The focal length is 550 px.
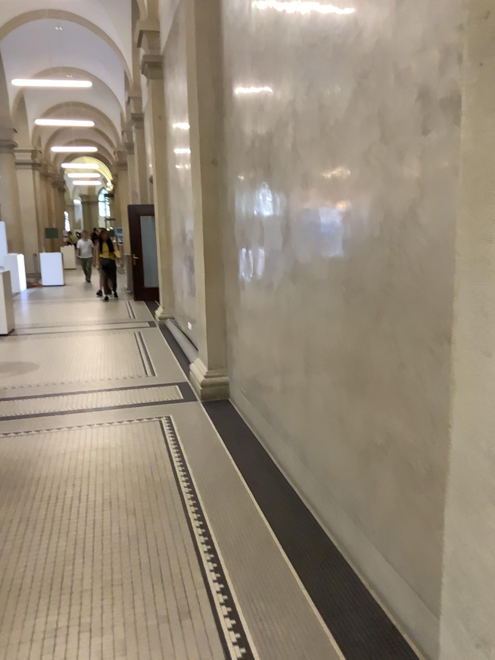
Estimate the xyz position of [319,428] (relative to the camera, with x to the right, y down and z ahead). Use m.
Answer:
(0.37, 0.53, 2.88)

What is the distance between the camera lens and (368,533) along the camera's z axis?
2.38m

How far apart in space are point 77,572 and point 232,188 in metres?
3.09

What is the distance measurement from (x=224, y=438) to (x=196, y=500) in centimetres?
97

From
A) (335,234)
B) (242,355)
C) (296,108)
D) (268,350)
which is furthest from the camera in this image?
(242,355)

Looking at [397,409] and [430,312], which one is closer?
[430,312]

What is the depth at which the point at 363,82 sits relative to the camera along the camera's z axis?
215cm

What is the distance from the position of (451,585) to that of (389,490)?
2.26 feet

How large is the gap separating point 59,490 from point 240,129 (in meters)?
2.80

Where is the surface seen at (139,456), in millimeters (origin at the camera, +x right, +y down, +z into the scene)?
(-766, 899, 3836)

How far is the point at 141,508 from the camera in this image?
10.2ft

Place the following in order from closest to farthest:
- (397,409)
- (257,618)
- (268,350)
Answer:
(397,409) < (257,618) < (268,350)

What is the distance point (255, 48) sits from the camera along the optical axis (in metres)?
3.55

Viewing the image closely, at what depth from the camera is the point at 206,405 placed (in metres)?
4.95

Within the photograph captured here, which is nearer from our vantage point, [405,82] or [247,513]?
[405,82]

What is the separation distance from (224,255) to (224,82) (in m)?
1.43

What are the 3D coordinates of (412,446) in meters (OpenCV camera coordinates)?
(0.59, 0.43, 1.98)

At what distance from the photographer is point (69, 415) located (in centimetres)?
472

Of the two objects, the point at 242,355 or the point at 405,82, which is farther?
the point at 242,355

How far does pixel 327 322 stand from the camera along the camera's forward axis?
2.69m

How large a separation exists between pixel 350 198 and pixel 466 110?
42.0 inches

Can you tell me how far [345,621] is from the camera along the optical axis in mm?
2193

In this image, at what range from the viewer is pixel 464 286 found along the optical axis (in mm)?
1337
